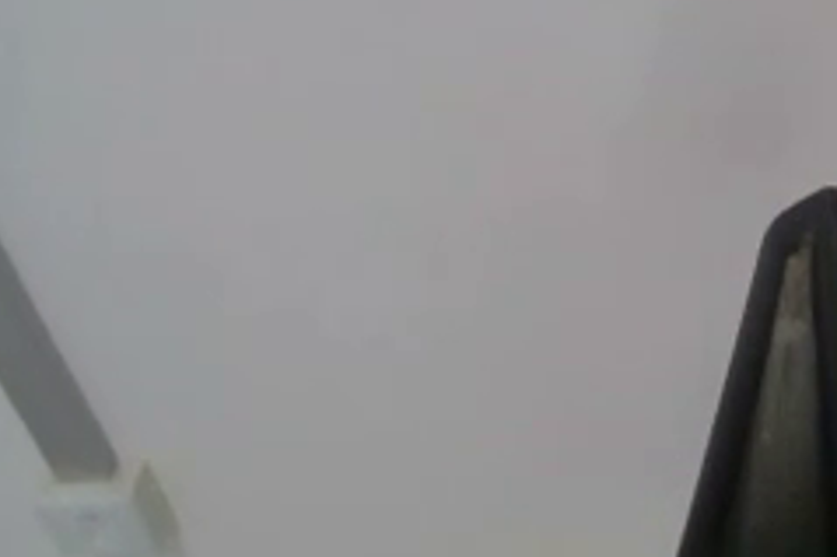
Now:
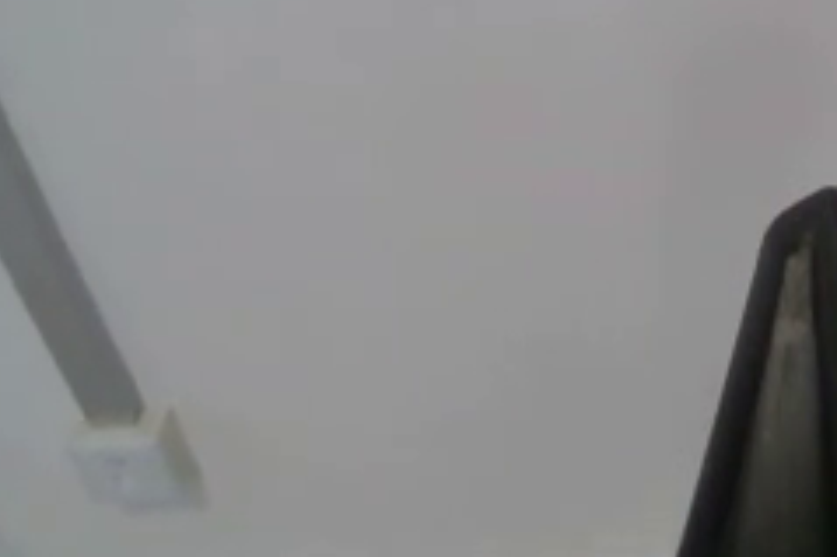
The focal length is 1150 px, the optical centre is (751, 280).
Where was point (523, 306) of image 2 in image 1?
[517, 357]
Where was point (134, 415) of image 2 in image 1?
[108, 470]
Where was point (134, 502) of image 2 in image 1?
out of view
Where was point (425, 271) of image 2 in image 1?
[413, 322]
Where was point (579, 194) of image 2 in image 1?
[577, 242]
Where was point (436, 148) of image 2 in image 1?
[423, 195]
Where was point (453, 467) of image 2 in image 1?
[444, 520]
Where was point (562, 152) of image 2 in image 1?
[558, 199]
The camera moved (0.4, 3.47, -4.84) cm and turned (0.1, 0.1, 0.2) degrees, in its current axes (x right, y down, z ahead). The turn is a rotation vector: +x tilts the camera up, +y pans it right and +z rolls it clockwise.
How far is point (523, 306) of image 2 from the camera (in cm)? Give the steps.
In image 1: (517, 357)
Lens distortion: small
With the camera's turn undone = (517, 357) rotated by (-0.1, -0.1, -0.2) degrees = (515, 360)
Shift in y = 360 - 306 = 54 px
Pixels from centre = 360 - 280 = 80 px
Depth = (focal length · move down - pixels from centre · move ahead) / shift = (1150 · 3.47 - 80 · (-4.84)) / 54 = (3990.5 - (-387.2)) / 54 = 4377.7 / 54 = 81.1 cm
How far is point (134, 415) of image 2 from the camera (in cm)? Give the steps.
In image 1: (108, 470)
Lens distortion: small
With the camera's turn undone = (108, 470) rotated by (-0.1, -0.1, -0.2) degrees = (106, 474)
Shift in y = 474 - 415 = 59 px
Pixels from centre = 474 - 280 = 194 px
Depth = (focal length · move down - pixels from centre · move ahead) / shift = (1150 · 3.47 - 194 · (-4.84)) / 59 = (3990.5 - (-938.96)) / 59 = 4929.46 / 59 = 83.6 cm
